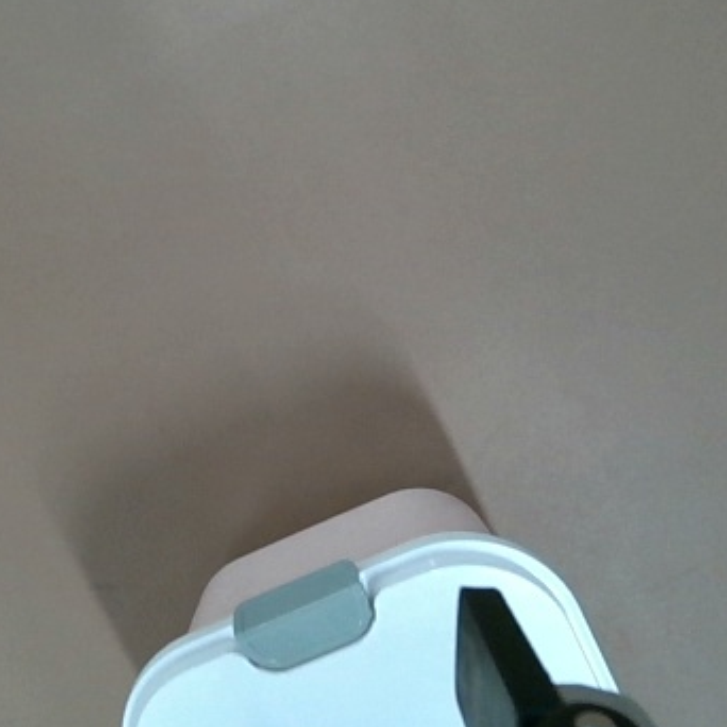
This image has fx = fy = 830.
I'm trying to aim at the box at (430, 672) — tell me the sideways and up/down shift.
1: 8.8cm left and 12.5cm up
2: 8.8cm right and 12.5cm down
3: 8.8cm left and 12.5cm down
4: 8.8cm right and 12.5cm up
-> 2: 8.8cm right and 12.5cm down
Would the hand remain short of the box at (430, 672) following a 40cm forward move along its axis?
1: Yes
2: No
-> 2: No
